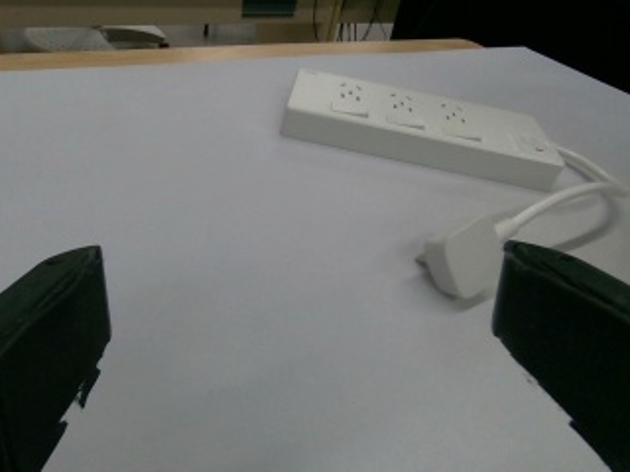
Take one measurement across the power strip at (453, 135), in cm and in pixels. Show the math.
True span ≈ 21.4 cm
Edge pixels: (289, 101), (561, 158)
Span in pixels = √((561 - 289)² + (158 - 101)²) = 278 px
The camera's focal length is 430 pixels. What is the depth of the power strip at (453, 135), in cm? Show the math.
Distance from the camera = focal length · true span / span in pixels = 430 · 21.4 / 278 = 33.1 cm
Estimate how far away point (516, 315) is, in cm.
8.5
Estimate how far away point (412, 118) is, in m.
0.338
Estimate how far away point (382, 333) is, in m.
0.208
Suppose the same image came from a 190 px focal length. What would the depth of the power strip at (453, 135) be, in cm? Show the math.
Distance from the camera = focal length · true span / span in pixels = 190 · 21.4 / 278 = 14.6 cm
